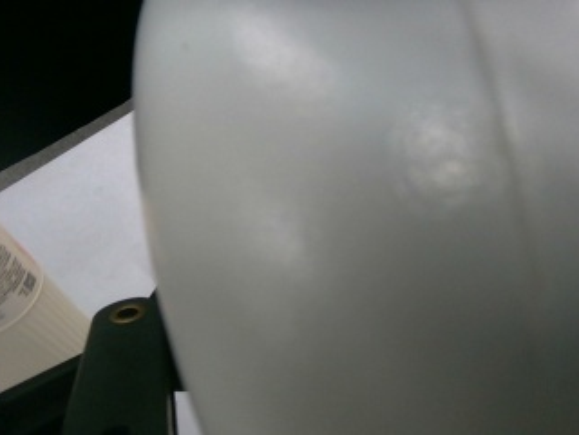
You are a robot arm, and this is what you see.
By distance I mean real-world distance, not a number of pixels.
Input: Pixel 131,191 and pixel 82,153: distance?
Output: 102mm.
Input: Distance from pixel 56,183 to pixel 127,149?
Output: 87mm.
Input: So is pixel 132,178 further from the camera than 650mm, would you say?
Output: Nope.
